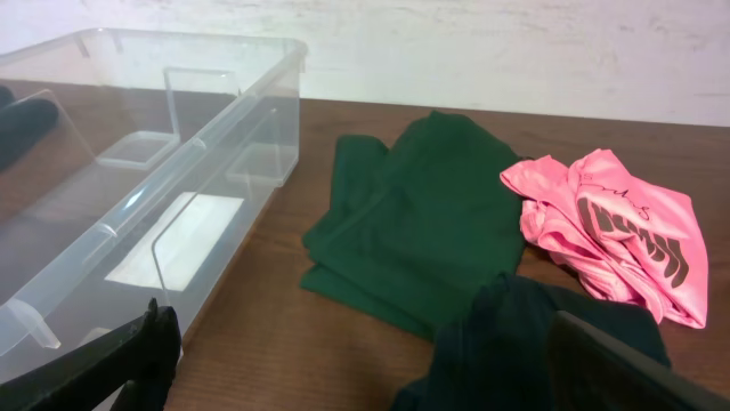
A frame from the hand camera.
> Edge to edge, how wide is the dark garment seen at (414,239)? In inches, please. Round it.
8
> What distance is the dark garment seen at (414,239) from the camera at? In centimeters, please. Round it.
32
